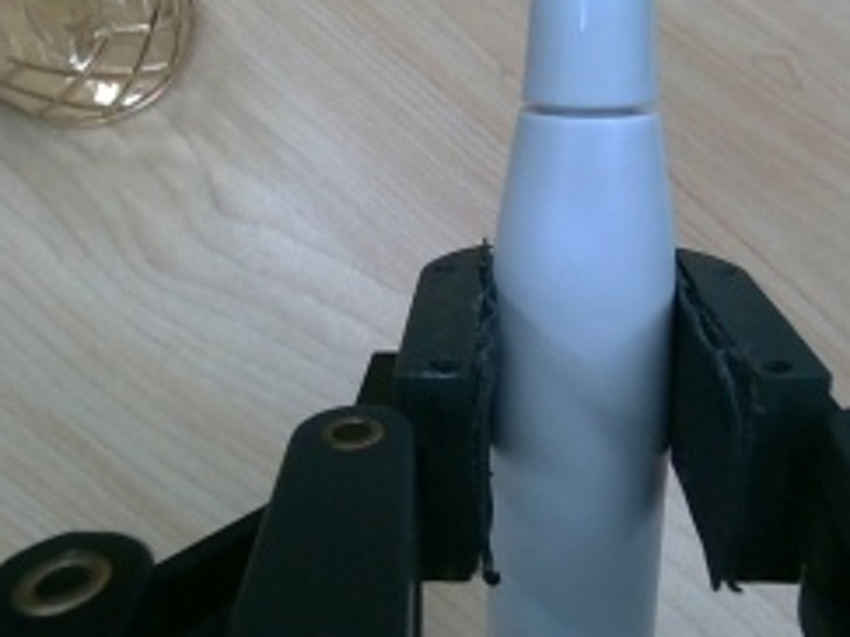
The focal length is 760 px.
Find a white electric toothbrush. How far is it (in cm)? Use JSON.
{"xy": [582, 253], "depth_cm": 8.8}
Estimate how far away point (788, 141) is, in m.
0.27
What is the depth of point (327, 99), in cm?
24.7
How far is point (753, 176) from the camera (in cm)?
25.9
